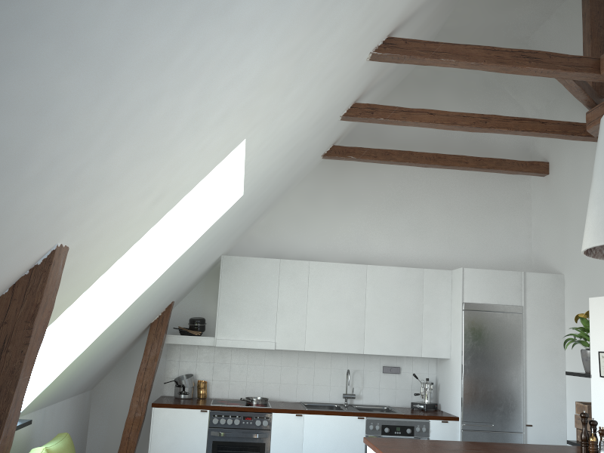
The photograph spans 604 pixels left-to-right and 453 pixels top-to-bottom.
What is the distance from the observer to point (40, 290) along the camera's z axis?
233cm

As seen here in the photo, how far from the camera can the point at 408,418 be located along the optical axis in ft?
21.1

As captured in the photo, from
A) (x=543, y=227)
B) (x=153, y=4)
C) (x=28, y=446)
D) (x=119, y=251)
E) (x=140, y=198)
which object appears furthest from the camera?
(x=543, y=227)

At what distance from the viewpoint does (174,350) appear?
7.06 metres

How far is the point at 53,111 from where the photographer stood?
157 centimetres

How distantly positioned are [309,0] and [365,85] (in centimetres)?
313

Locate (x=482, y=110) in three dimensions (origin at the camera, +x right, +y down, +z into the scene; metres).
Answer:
(2.12, -1.36, 7.82)

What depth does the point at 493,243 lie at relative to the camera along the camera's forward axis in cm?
757

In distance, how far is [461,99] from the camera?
25.6 feet

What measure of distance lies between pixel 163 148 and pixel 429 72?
5.92 m

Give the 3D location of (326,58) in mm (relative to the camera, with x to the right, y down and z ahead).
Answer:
(130, -890, 3524)

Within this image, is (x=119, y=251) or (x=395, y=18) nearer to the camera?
(x=119, y=251)

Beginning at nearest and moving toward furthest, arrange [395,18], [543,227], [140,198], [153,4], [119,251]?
1. [153,4]
2. [140,198]
3. [119,251]
4. [395,18]
5. [543,227]

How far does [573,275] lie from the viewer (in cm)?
662

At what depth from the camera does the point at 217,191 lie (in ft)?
15.8

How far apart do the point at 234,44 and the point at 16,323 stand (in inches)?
47.4

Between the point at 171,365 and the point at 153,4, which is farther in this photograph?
the point at 171,365

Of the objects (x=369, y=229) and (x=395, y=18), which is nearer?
(x=395, y=18)

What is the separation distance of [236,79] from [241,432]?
4498 millimetres

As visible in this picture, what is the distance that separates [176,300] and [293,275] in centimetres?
120

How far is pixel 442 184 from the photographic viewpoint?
300 inches

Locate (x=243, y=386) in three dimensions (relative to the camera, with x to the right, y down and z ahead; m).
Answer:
(-0.61, 1.67, 7.07)

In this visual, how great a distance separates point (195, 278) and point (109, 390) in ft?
4.99
